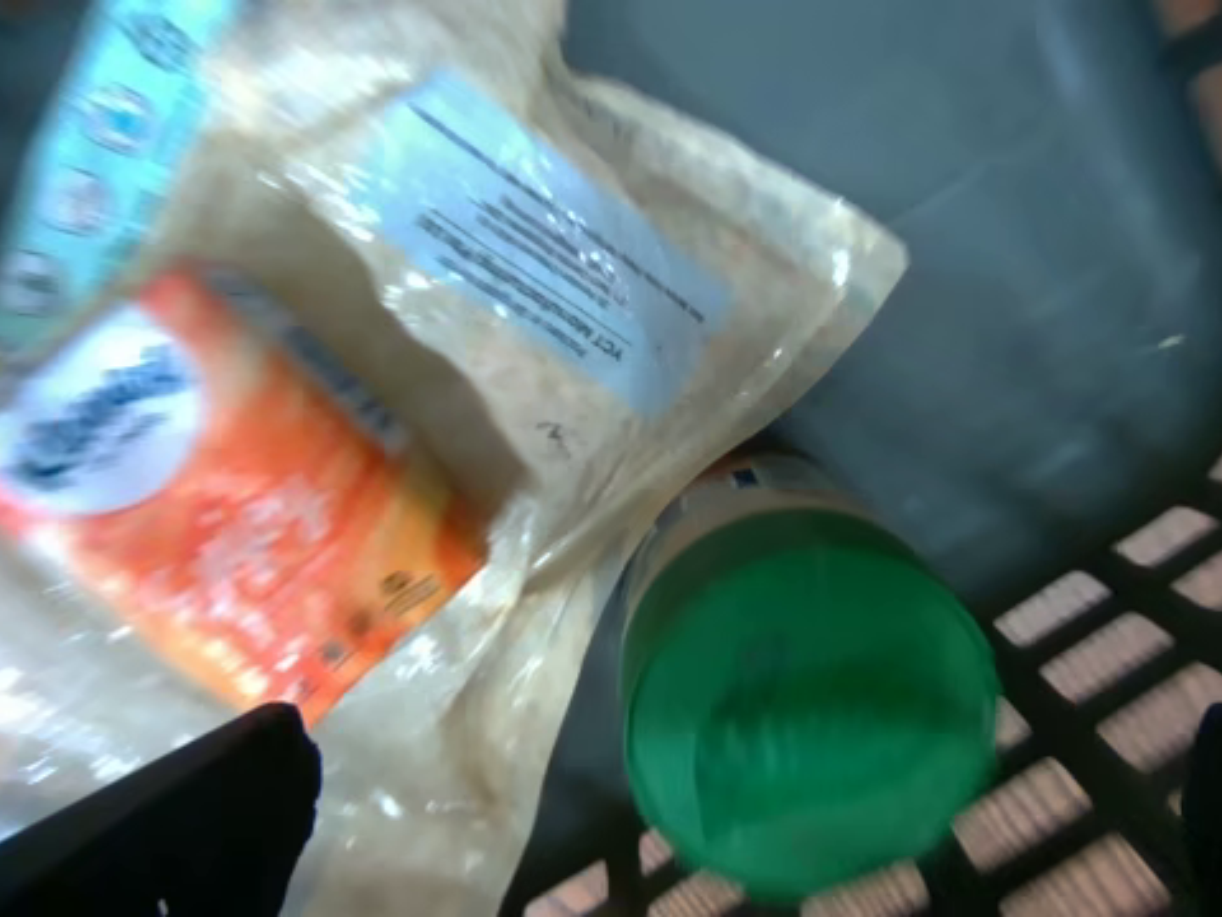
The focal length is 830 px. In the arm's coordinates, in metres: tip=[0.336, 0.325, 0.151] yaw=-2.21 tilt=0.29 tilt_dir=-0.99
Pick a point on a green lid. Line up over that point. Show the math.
Green lid: pixel (808, 676)
Spot straight below the gripper: (681, 617)
Offset right in the picture: about 0.021 m
Offset up in the picture: about -0.008 m
Picture right, in the arm's axes = (cos(yaw), sin(yaw)) = (cos(-2.21), sin(-2.21)) = (-0.597, -0.803)
Picture up, in the arm's axes = (-sin(yaw), cos(yaw)) = (0.803, -0.597)
Move = offset right * picture right + offset up * picture up = 0.021 * (-0.597, -0.803) + (-0.008) * (0.803, -0.597) = (-0.019, -0.012) m
Goal = tip + move = (0.336, 0.325) + (-0.019, -0.012) = (0.317, 0.313) m
Length of the move = sqrt((-0.019)^2 + (-0.012)^2) = 0.022 m
Lined up before the move (within 0.02 m)? 0.022 >= 0.02, so no
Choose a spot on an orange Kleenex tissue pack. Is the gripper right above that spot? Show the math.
Orange Kleenex tissue pack: pixel (192, 467)
Spot straight below the gripper: (681, 617)
Offset right in the picture: about -0.085 m
Offset up in the picture: about 0.022 m
Picture right, in the arm's axes = (cos(yaw), sin(yaw)) = (cos(-2.21), sin(-2.21)) = (-0.597, -0.803)
Picture up, in the arm's axes = (-sin(yaw), cos(yaw)) = (0.803, -0.597)
Move = offset right * picture right + offset up * picture up = -0.085 * (-0.597, -0.803) + 0.022 * (0.803, -0.597) = (0.068, 0.055) m
Goal = tip + move = (0.336, 0.325) + (0.068, 0.055) = (0.404, 0.380) m
Length of the move = sqrt(0.068^2 + 0.055^2) = 0.087 m
Lined up (within 0.02 m)? 0.087 >= 0.02, so no
